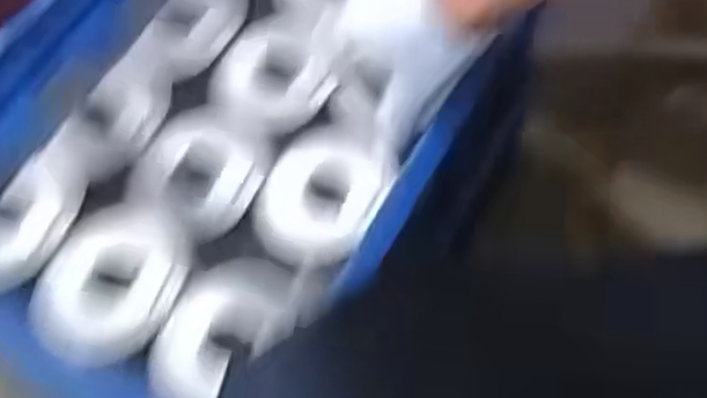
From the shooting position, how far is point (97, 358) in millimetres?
536

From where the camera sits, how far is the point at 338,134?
1.954 feet

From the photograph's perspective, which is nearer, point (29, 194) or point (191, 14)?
point (29, 194)

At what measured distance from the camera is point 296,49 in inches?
24.59

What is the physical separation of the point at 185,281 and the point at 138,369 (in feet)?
0.19

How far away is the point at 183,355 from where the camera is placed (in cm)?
53.6

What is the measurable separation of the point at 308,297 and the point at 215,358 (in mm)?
64

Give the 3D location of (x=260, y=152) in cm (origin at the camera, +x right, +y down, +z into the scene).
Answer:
(-6.1, -3.2, 59.2)

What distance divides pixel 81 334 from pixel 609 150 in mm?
519

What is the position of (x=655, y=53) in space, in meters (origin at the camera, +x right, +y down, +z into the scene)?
(0.310, -0.149, 0.877)

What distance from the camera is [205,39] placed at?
63.4 cm

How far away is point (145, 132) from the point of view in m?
0.61

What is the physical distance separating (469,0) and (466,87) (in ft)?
0.21

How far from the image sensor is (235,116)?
2.049 feet

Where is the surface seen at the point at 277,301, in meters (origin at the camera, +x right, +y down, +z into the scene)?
(-0.045, 0.061, 0.547)

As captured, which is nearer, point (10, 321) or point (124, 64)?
point (10, 321)

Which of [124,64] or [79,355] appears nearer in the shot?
[79,355]

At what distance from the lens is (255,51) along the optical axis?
2.062 ft

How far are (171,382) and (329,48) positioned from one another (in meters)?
0.24

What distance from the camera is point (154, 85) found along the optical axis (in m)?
0.62

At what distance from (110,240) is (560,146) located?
454 mm
